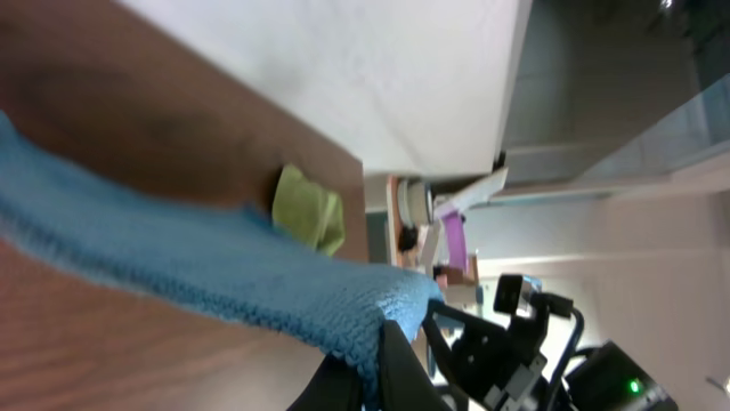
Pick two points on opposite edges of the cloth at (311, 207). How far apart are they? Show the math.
Real size ≈ 8.9 cm
Opposite edges: (293, 236), (324, 189)
Apparent size = sqrt((324 - 293)^2 + (236 - 189)^2) = 56 px
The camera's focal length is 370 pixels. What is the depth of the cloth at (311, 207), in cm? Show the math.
Distance from the camera = focal length * real size / apparent size = 370 * 8.9 / 56 = 58.8 cm
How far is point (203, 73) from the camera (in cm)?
42.8
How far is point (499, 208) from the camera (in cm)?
322.1
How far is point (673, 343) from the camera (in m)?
2.927
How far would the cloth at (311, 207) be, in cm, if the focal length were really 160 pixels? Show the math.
Distance from the camera = focal length * real size / apparent size = 160 * 8.9 / 56 = 25.4 cm
